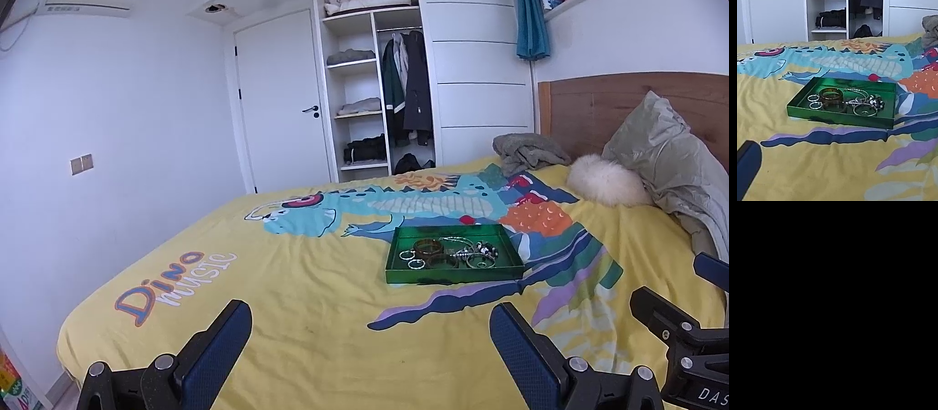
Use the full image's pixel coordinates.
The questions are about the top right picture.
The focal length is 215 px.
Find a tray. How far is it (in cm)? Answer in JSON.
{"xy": [834, 117], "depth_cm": 56.3}
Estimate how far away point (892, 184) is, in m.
0.364
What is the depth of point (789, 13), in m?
2.500
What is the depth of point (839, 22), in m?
2.014
